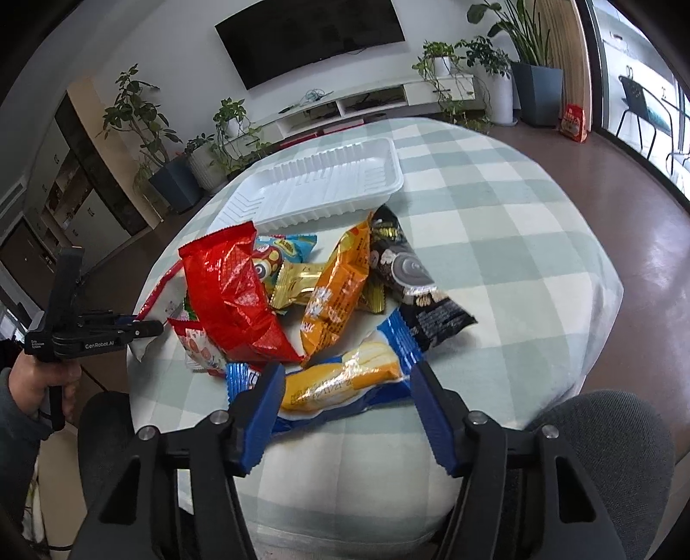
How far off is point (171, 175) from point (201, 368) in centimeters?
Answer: 253 centimetres
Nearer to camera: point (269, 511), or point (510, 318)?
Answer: point (269, 511)
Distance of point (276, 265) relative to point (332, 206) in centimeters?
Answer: 11 centimetres
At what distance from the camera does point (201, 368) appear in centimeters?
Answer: 22 centimetres
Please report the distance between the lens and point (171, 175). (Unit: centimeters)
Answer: 187 centimetres
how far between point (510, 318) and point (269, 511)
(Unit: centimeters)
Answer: 21 centimetres
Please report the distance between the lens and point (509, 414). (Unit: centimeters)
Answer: 12 centimetres
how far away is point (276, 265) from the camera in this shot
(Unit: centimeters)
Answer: 22 centimetres
